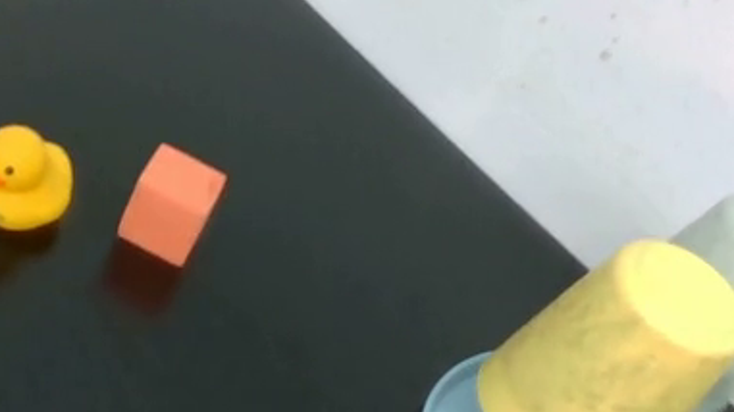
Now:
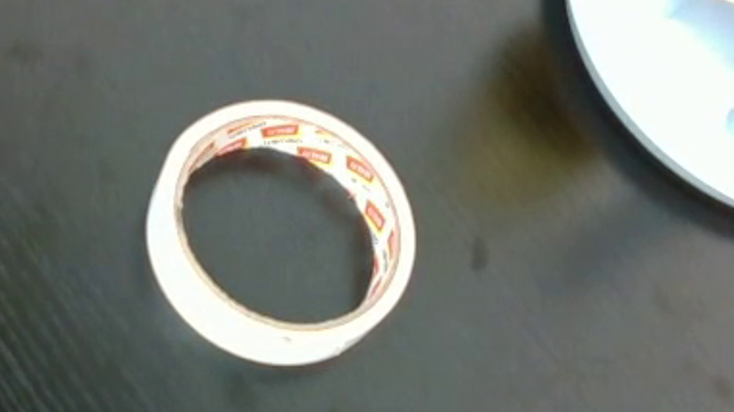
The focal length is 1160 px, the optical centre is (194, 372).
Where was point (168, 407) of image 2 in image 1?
out of view
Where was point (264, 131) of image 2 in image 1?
out of view
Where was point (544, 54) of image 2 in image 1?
out of view
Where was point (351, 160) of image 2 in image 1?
out of view
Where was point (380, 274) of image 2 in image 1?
out of view
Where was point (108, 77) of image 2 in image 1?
out of view
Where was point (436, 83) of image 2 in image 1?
out of view
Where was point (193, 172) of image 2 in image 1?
out of view
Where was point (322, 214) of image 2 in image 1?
out of view
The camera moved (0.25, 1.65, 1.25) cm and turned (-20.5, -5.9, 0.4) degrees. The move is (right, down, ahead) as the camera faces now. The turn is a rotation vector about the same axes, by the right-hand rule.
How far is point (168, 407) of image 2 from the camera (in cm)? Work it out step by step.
Match in image 1: out of view, so can't triangulate
Depth ~ 36.3 cm
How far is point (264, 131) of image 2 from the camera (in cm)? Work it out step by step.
Match in image 1: out of view, so can't triangulate
Depth ~ 39.4 cm
